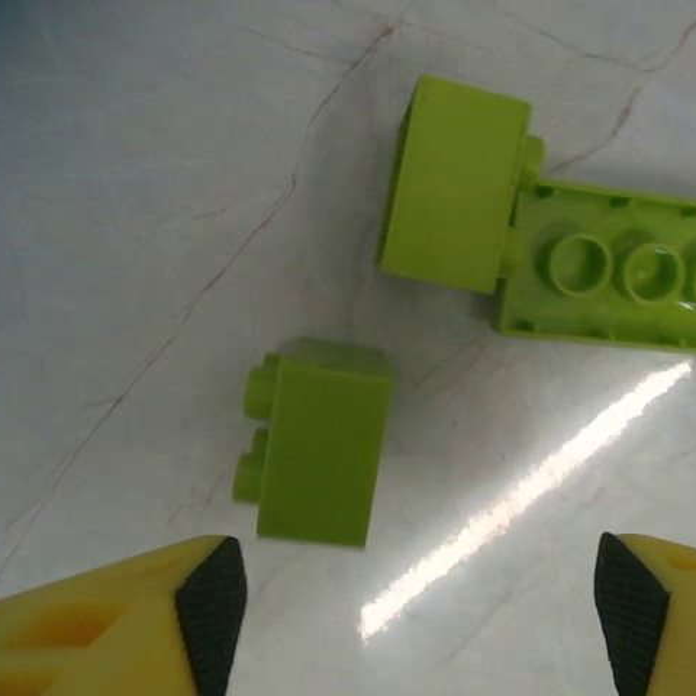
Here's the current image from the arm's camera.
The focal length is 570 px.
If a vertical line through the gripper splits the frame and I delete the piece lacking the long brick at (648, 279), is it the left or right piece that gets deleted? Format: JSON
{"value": "left"}
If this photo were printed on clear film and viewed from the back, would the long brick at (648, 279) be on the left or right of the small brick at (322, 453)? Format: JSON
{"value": "left"}
